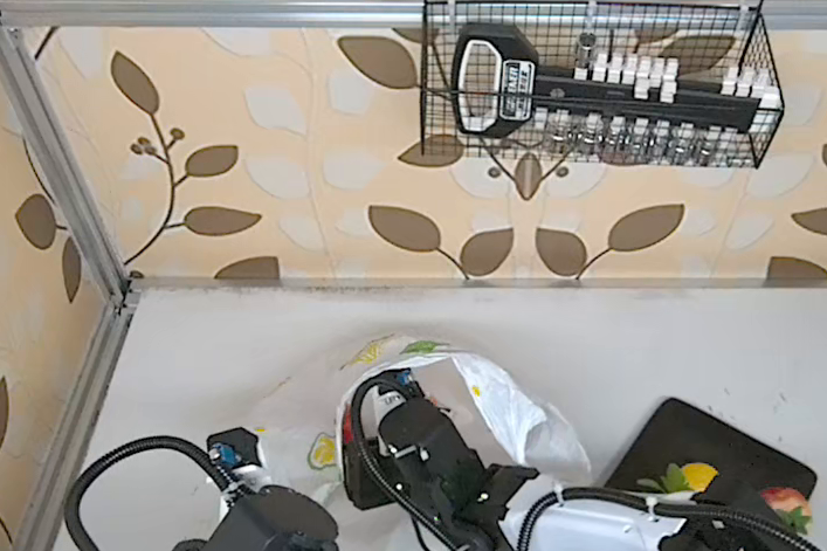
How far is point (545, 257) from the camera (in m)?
1.24
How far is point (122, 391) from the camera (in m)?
1.14
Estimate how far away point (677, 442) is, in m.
1.04
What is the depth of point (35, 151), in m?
1.07
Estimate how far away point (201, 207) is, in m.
1.17
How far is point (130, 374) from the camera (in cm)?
115.3
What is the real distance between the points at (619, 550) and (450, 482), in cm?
19.4
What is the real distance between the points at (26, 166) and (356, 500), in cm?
61.8
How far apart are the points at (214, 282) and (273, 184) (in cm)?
19.9
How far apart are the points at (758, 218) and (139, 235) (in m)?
0.86
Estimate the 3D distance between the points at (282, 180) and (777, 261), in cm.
70.1
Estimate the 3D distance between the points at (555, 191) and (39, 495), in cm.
76.5
